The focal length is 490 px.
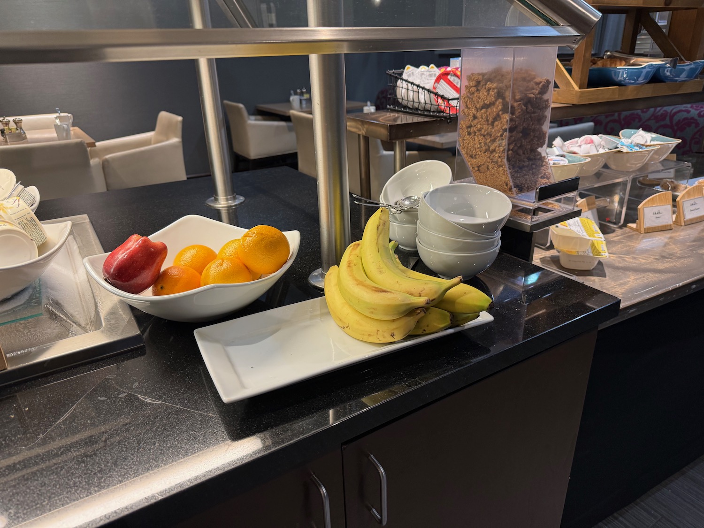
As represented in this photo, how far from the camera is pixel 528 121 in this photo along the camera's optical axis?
830 mm

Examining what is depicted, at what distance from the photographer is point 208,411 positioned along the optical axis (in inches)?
19.1

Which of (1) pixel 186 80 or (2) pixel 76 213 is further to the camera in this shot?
(1) pixel 186 80

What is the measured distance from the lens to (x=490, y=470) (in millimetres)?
683

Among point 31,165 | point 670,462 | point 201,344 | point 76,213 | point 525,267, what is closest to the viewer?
point 201,344

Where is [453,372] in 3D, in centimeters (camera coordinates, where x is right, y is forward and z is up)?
(11, 54, -12)

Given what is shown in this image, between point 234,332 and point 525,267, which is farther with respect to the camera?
point 525,267

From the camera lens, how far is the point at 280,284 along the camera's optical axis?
73 centimetres

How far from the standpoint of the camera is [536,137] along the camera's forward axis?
0.85 meters

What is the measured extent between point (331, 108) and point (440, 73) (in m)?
0.91

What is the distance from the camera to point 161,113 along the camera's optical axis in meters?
3.42

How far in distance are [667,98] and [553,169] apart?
1.52 ft

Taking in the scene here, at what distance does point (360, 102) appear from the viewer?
4895 mm

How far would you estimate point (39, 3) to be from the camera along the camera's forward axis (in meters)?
0.39

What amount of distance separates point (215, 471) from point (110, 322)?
0.28 metres

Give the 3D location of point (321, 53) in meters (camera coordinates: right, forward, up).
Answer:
(-0.03, 0.45, 0.19)

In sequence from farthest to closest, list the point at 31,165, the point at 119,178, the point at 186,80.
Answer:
the point at 186,80
the point at 119,178
the point at 31,165

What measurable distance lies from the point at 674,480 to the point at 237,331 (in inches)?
51.5

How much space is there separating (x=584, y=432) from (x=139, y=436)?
869mm

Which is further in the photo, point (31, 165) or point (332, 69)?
point (31, 165)

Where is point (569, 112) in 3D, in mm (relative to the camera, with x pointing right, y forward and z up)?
(502, 1134, 349)

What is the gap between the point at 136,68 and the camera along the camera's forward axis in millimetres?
3939

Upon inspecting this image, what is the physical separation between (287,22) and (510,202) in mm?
381
